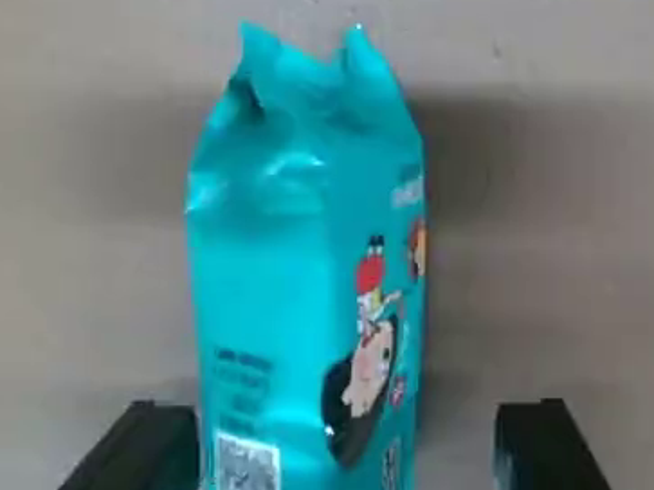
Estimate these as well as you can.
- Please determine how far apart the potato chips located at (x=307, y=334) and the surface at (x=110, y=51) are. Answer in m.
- 0.086 metres
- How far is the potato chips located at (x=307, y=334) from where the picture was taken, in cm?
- 12.6 centimetres
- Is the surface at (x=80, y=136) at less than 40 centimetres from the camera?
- yep
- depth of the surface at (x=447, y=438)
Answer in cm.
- 18.2 centimetres
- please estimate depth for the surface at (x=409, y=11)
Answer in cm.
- 15.4 centimetres
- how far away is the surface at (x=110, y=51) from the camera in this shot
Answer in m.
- 0.165 metres
